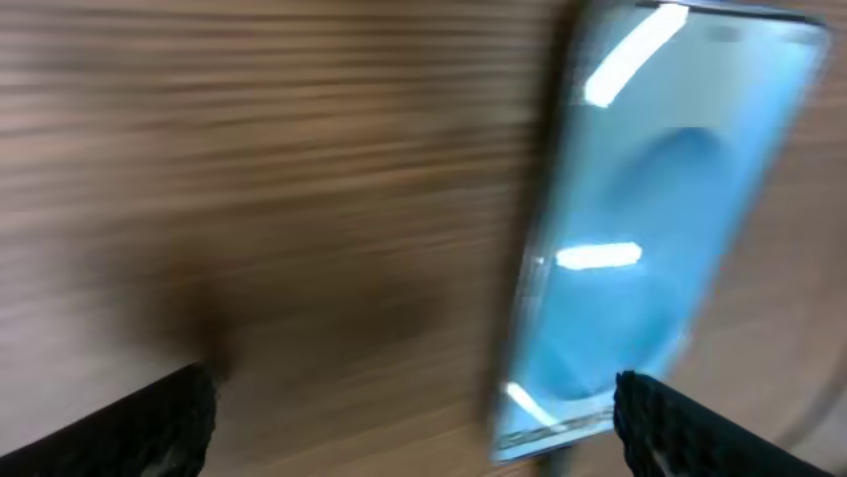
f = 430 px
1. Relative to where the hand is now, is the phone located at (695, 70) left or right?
right
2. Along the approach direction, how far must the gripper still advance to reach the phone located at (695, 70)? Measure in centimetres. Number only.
3.7
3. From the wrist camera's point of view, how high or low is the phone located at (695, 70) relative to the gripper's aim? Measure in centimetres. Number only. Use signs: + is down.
-6.4
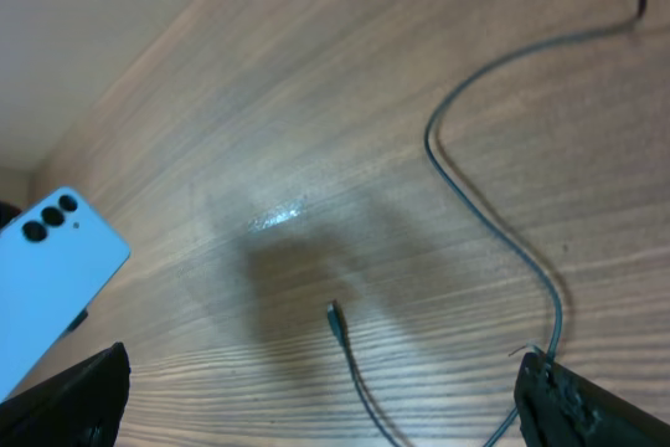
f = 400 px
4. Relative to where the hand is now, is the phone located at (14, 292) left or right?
left
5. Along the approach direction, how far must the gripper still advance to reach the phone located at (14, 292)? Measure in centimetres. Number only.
12.7
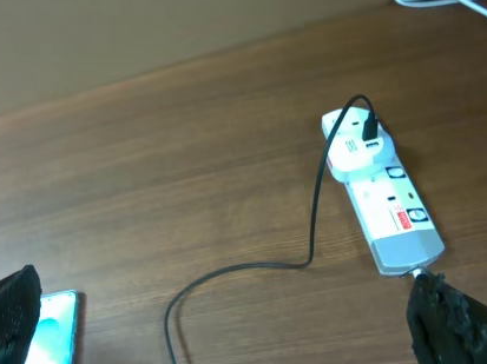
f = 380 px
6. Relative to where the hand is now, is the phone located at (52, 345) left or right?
left
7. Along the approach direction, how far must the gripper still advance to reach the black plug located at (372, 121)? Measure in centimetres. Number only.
30.4
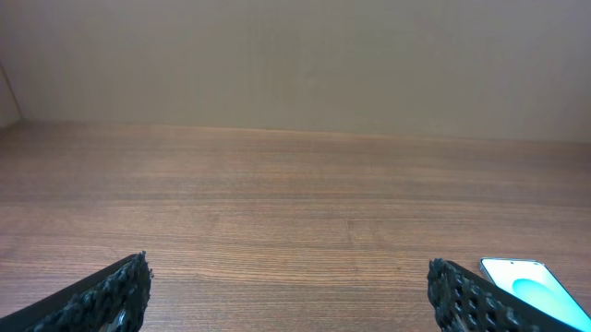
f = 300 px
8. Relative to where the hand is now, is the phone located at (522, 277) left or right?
right
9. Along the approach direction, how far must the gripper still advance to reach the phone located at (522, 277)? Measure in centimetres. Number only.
15.6
